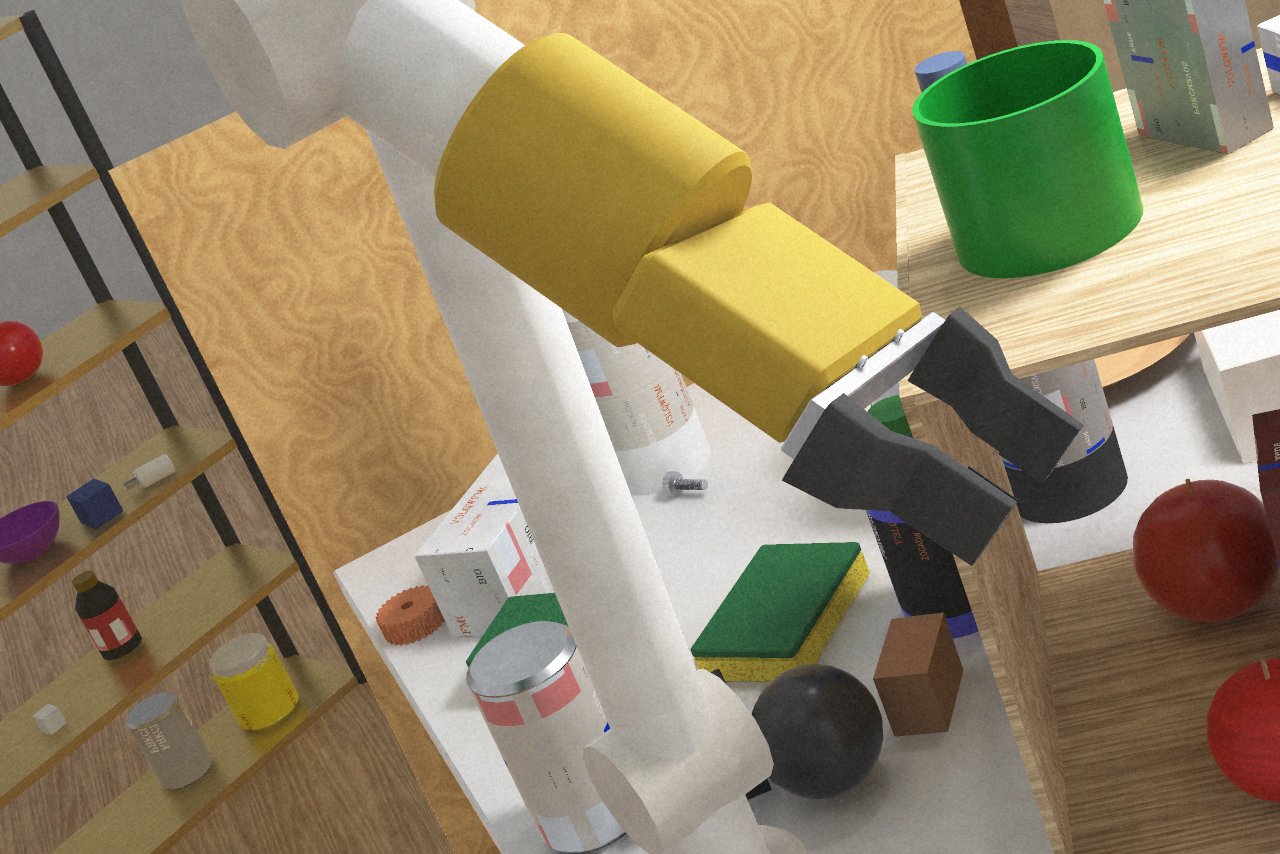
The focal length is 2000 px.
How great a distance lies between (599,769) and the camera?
3.215 ft

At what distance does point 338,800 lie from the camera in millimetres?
2493

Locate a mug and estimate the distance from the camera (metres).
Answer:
(1029,160), 0.879 metres

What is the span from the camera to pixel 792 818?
43.29 inches

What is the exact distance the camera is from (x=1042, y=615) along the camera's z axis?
1.17 meters

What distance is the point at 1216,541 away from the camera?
3.501ft

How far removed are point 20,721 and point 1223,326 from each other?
1758 millimetres

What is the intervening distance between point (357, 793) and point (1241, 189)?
1.79 metres

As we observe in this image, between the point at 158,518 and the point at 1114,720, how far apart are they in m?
2.64

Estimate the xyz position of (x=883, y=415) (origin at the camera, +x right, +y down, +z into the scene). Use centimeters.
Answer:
(14.1, -0.7, 115.6)

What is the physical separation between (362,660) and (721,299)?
126.4 centimetres

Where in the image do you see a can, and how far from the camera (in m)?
[545, 730], 1.095 m

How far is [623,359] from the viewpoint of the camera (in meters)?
1.44

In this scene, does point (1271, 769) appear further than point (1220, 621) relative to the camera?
No

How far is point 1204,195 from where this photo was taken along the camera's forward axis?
3.006 ft

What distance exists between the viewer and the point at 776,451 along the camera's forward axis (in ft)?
4.85

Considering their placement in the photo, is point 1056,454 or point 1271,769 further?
point 1271,769

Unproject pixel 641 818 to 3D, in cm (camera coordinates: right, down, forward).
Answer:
(0.1, 18.9, 96.4)

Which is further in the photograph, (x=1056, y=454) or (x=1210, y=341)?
(x=1210, y=341)
